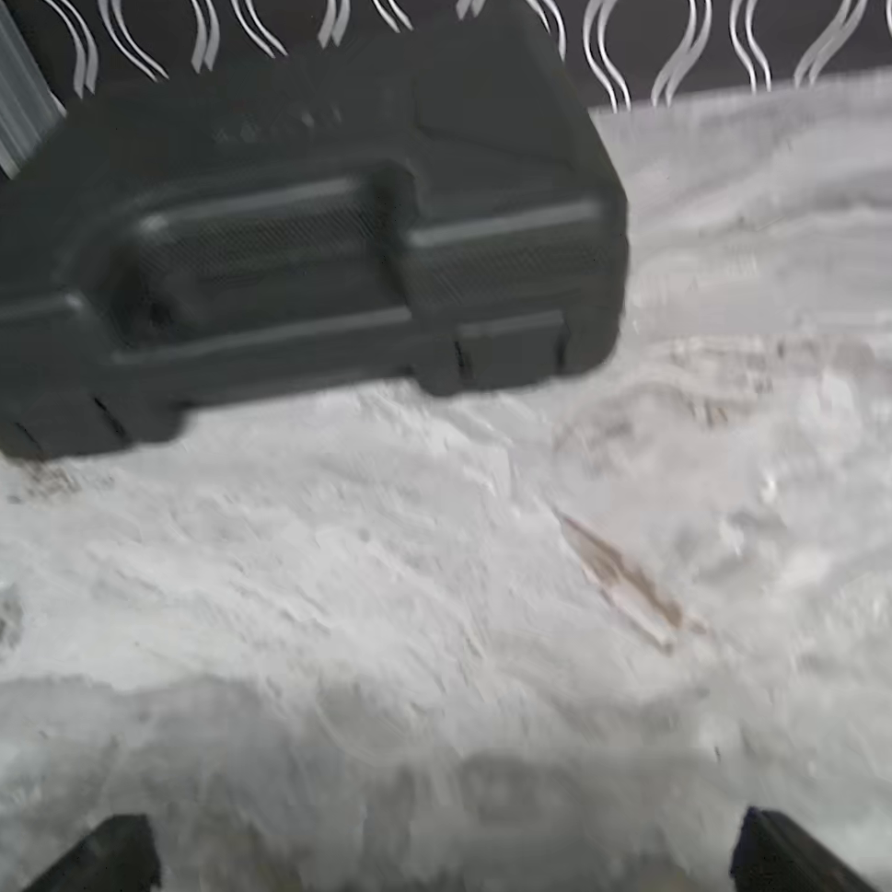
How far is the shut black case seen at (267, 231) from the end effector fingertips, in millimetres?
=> 189 mm.
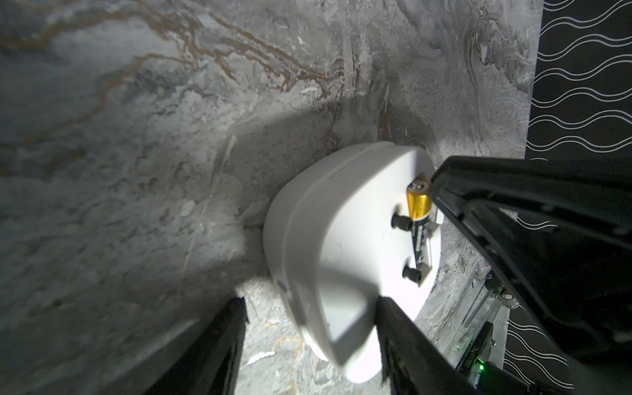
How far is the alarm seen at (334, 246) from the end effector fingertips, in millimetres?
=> 39 mm.
